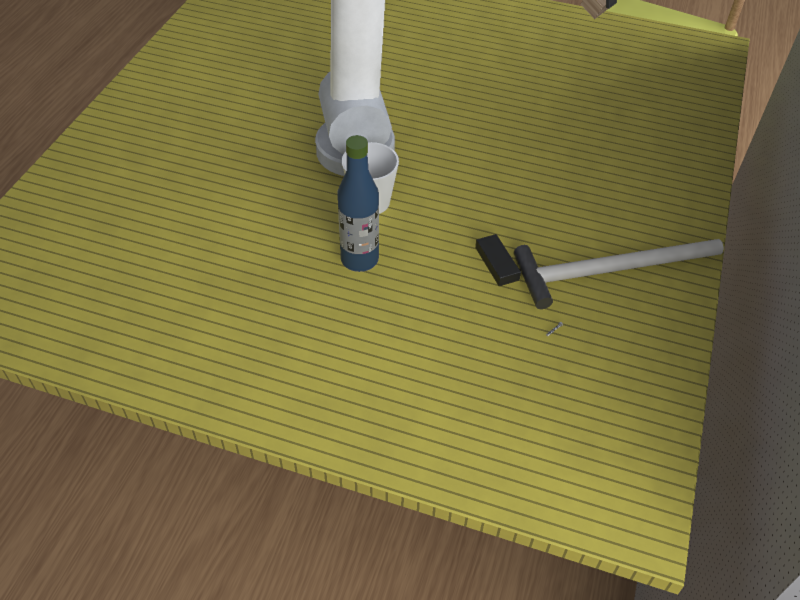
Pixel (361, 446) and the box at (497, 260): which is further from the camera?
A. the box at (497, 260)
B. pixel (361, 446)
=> A
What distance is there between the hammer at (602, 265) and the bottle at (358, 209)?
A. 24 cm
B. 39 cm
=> B
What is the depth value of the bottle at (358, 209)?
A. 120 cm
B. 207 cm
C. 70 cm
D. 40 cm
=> A
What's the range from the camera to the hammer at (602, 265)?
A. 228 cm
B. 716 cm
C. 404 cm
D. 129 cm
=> D
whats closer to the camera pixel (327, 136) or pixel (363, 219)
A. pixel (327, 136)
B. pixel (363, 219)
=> B
